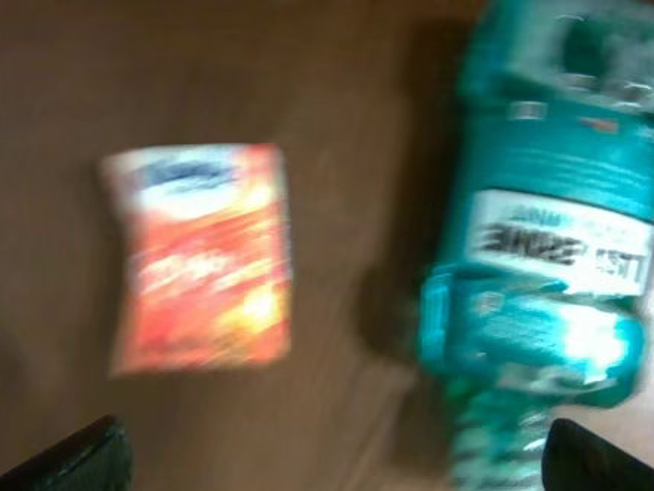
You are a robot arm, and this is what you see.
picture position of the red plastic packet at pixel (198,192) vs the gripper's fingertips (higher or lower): higher
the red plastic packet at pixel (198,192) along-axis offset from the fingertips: 8.9 cm
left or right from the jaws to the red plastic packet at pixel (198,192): left
